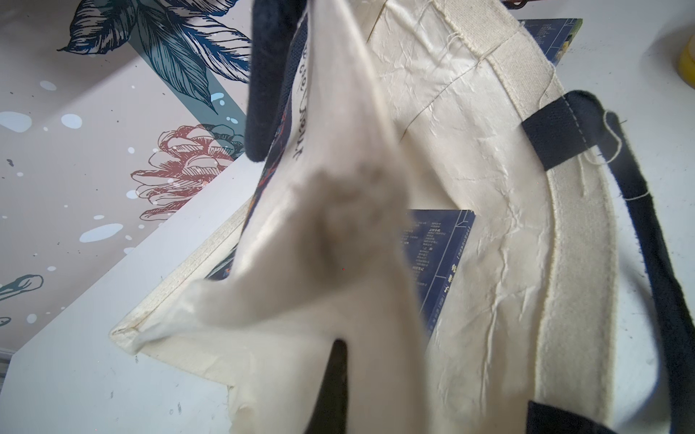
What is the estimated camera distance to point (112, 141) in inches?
17.71

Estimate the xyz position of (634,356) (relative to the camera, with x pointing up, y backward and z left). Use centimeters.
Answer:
(-9.1, -16.3, -19.4)

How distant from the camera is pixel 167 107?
48.1cm

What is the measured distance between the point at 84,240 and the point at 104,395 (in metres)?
0.31

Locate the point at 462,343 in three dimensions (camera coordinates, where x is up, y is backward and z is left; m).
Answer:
(-0.080, -0.159, -0.076)

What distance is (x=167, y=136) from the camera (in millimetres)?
498

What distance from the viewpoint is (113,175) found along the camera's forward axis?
1.534ft

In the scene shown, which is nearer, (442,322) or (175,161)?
(442,322)

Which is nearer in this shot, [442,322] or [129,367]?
[442,322]

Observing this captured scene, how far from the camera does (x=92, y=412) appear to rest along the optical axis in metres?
0.30

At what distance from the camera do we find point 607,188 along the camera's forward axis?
0.430ft

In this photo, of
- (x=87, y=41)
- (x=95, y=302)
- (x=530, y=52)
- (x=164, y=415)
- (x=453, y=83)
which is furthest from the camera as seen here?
(x=95, y=302)

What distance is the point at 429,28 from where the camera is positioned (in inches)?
6.70

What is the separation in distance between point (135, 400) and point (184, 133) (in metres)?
0.44

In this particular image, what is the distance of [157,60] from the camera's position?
44.7cm

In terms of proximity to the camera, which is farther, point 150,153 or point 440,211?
point 150,153

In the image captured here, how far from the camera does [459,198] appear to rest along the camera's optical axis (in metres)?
0.22

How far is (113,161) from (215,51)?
0.28 m

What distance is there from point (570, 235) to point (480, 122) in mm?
88

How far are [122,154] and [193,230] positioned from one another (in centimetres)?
19.8

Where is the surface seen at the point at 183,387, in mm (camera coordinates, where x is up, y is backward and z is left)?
(-187, -277, 184)

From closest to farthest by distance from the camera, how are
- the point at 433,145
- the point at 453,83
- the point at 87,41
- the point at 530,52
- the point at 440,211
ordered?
1. the point at 530,52
2. the point at 453,83
3. the point at 433,145
4. the point at 440,211
5. the point at 87,41

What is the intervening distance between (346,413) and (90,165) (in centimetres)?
61.5
